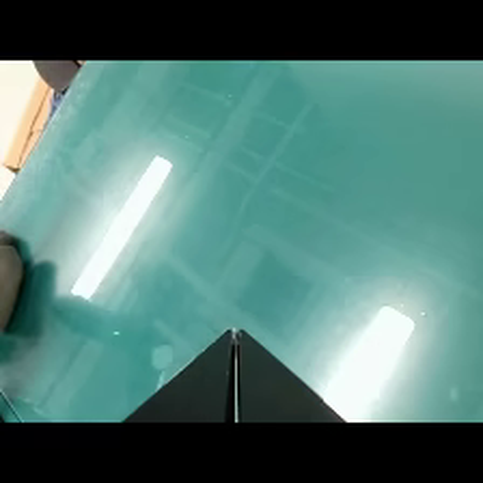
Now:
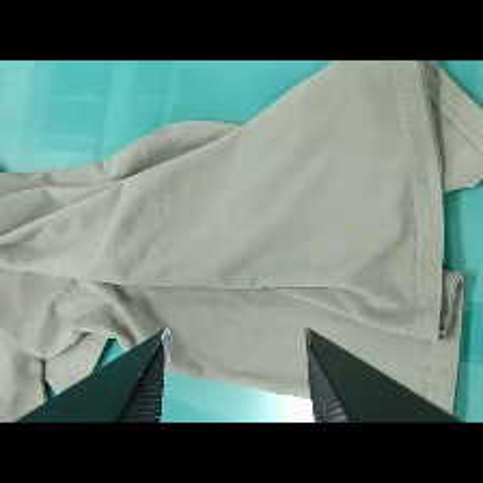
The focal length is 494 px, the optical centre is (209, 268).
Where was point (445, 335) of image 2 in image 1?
out of view
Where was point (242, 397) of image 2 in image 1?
out of view
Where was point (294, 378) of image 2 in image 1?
out of view
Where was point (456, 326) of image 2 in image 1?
out of view
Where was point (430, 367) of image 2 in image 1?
out of view
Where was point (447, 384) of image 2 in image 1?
out of view
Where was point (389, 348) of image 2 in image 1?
out of view
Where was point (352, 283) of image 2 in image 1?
out of view
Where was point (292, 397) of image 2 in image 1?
out of view
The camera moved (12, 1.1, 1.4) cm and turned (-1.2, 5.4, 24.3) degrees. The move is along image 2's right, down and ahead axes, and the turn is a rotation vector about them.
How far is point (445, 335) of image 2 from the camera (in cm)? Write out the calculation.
Match in image 1: out of view, so can't triangulate
Depth by eye ≈ 32.1 cm
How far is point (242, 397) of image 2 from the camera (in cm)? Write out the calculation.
Match in image 1: out of view, so can't triangulate
Depth by eye ≈ 40.5 cm
